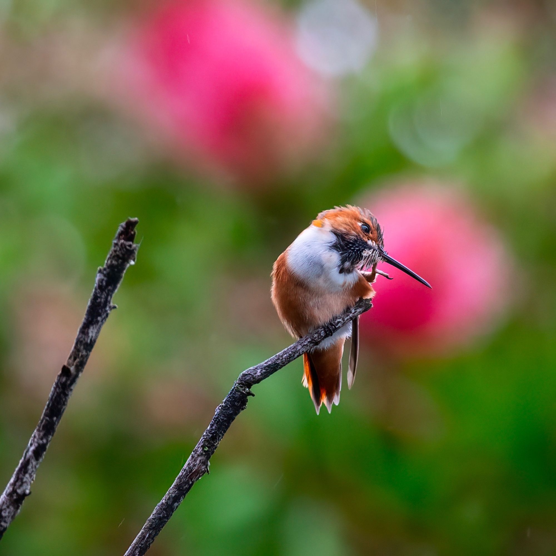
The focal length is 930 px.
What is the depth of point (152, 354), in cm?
47.6
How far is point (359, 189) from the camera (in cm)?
46.4
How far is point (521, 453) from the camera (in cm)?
44.4
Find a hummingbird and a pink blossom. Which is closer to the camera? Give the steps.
Hummingbird: pixel (329, 291), depth ≈ 25.5 cm
Pink blossom: pixel (443, 263), depth ≈ 41.7 cm
Comparison: 25.5 < 41.7
Closer: hummingbird
